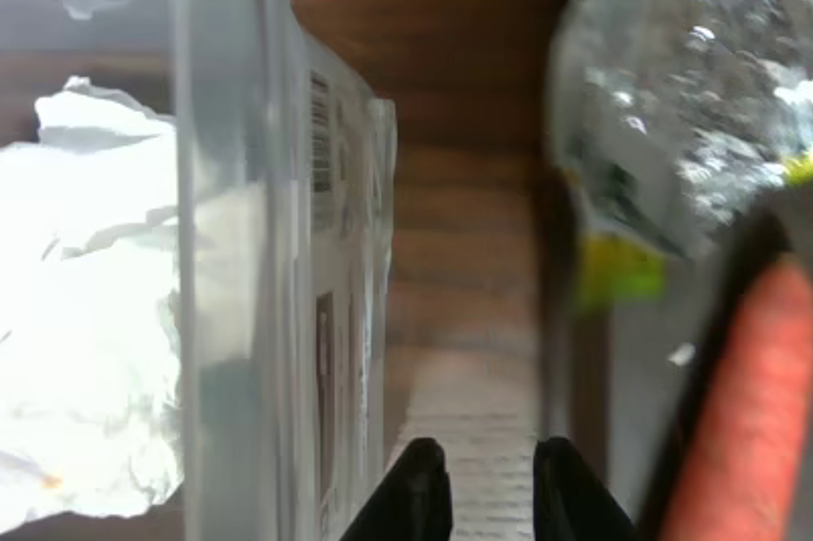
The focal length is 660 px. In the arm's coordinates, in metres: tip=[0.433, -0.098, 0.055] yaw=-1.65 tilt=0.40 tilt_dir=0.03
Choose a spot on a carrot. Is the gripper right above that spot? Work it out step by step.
Carrot: at (730, 503)
Spot straight below the gripper: (497, 367)
Offset right in the picture ≈ 0.048 m
Offset up in the picture ≈ -0.022 m
Picture right, in the arm's axes = (cos(yaw), sin(yaw)) = (cos(-1.65), sin(-1.65)) = (-0.079, -0.997)
Picture up, in the arm's axes = (-sin(yaw), cos(yaw)) = (0.997, -0.079)
Move = offset right * picture right + offset up * picture up = 0.048 * (-0.079, -0.997) + (-0.022) * (0.997, -0.079) = (-0.026, -0.046) m
Goal = tip + move = (0.433, -0.098) + (-0.026, -0.046) = (0.407, -0.144) m
Length of the move = sqrt((-0.026)^2 + (-0.046)^2) = 0.053 m
Lined up (within 0.02 m)? 0.053 >= 0.02, so no
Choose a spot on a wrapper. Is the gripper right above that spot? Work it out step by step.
Wrapper: at (724, 92)
Spot straight below the gripper: (497, 367)
Offset right in the picture ≈ 0.042 m
Offset up in the picture ≈ 0.060 m
Picture right, in the arm's axes = (cos(yaw), sin(yaw)) = (cos(-1.65), sin(-1.65)) = (-0.079, -0.997)
Picture up, in the arm's axes = (-sin(yaw), cos(yaw)) = (0.997, -0.079)
Move = offset right * picture right + offset up * picture up = 0.042 * (-0.079, -0.997) + 0.060 * (0.997, -0.079) = (0.057, -0.047) m
Goal = tip + move = (0.433, -0.098) + (0.057, -0.047) = (0.490, -0.145) m
Length of the move = sqrt(0.057^2 + (-0.047)^2) = 0.074 m
Lined up (within 0.02 m)? 0.074 >= 0.02, so no
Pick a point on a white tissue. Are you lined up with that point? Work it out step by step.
White tissue: at (13, 420)
Spot straight below the gripper: (497, 367)
Offset right in the picture ≈ -0.107 m
Offset up in the picture ≈ -0.012 m
Picture right, in the arm's axes = (cos(yaw), sin(yaw)) = (cos(-1.65), sin(-1.65)) = (-0.079, -0.997)
Picture up, in the arm's axes = (-sin(yaw), cos(yaw)) = (0.997, -0.079)
Move = offset right * picture right + offset up * picture up = -0.107 * (-0.079, -0.997) + (-0.012) * (0.997, -0.079) = (-0.004, 0.108) m
Goal = tip + move = (0.433, -0.098) + (-0.004, 0.108) = (0.429, 0.010) m
Length of the move = sqrt((-0.004)^2 + 0.108^2) = 0.108 m
Lined up (within 0.02 m)? 0.108 >= 0.02, so no
